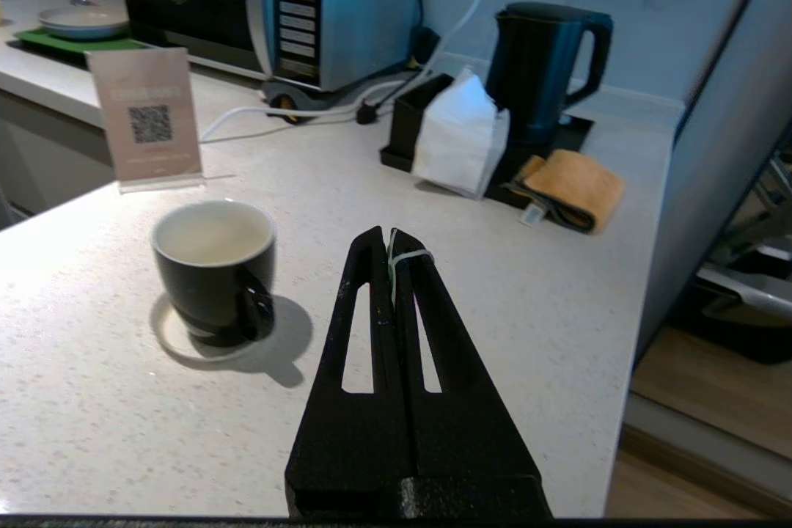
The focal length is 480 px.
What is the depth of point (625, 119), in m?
0.85
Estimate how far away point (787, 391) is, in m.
1.48
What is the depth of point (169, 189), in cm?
58.0
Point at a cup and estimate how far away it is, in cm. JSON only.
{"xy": [214, 268], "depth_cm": 32.6}
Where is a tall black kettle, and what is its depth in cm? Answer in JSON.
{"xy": [540, 69], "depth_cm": 68.1}
